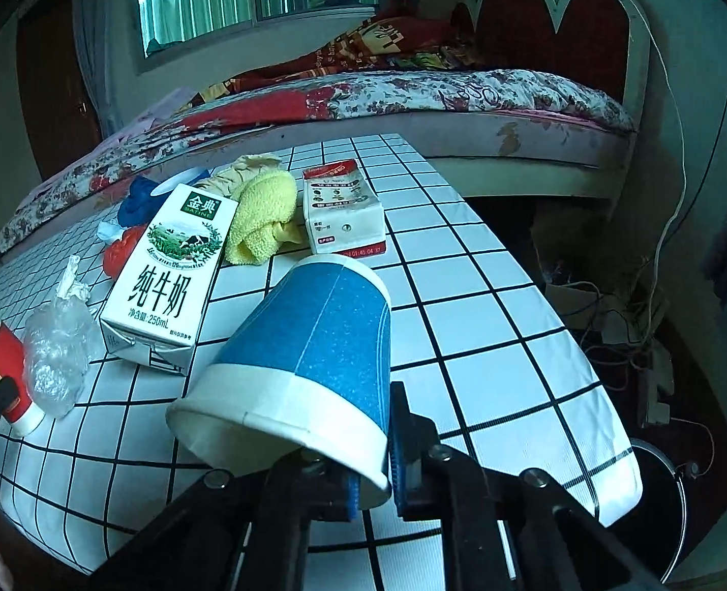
[request] Tell me which of the checked table at (x=511, y=369) and point (x=453, y=312) is more distant from the lens.
[reply] point (x=453, y=312)
[request] Which one's further back, point (x=403, y=291) or point (x=584, y=92)?
[reply] point (x=584, y=92)
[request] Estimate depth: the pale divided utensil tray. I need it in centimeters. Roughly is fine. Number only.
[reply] can't see any pale divided utensil tray
[request] Point to a blue cup, then give the depth in centimeters.
[reply] (x=307, y=364), 9 cm
[request] How much distance separates the camera from point (x=623, y=244), in centimeters? Roughly is fine. Number only.
[reply] 71
